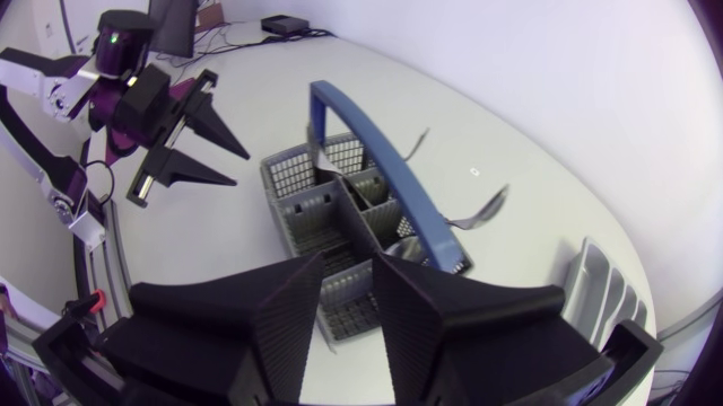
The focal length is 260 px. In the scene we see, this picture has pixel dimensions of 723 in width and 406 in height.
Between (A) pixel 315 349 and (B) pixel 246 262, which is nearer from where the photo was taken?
(A) pixel 315 349

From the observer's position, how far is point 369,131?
17.2 centimetres

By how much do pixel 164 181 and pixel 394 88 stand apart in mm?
595

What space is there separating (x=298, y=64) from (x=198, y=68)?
398 mm

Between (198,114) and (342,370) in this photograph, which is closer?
(198,114)

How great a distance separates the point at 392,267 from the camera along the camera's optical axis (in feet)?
0.269

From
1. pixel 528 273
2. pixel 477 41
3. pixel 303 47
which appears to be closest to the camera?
pixel 528 273

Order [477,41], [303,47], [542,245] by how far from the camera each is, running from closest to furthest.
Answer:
[542,245] → [477,41] → [303,47]

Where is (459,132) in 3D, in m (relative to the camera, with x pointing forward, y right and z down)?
(0.538, 0.246, -0.131)

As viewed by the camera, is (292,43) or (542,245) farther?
(292,43)

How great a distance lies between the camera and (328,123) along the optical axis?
0.526 meters

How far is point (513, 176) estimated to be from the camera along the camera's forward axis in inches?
18.20

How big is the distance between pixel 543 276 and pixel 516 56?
1.678ft

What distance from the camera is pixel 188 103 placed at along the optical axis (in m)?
0.213

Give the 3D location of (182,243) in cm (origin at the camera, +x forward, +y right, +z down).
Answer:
(33.8, -26.7, 8.4)

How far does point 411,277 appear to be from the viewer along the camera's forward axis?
70mm

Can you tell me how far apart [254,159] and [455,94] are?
561 millimetres

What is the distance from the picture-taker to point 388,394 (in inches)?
9.10

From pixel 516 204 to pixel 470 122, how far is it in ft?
0.817

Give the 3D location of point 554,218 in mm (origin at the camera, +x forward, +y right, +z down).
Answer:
(399, 411, 57)

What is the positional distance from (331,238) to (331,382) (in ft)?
0.621

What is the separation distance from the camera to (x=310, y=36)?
0.884 m

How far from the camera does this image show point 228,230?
36.0cm
